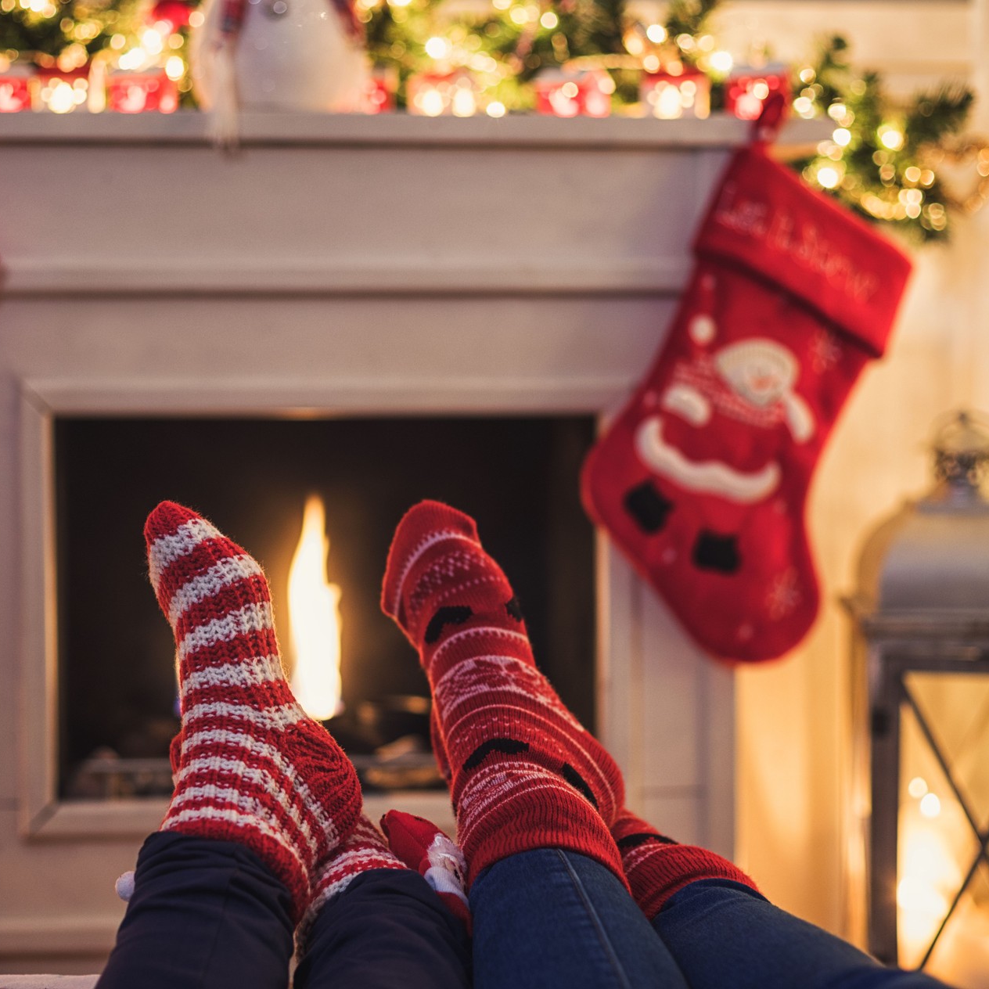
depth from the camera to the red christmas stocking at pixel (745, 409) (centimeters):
105
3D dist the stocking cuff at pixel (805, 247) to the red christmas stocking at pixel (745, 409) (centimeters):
14
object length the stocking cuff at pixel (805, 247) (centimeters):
17
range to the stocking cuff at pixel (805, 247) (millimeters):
1047
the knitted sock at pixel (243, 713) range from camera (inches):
31
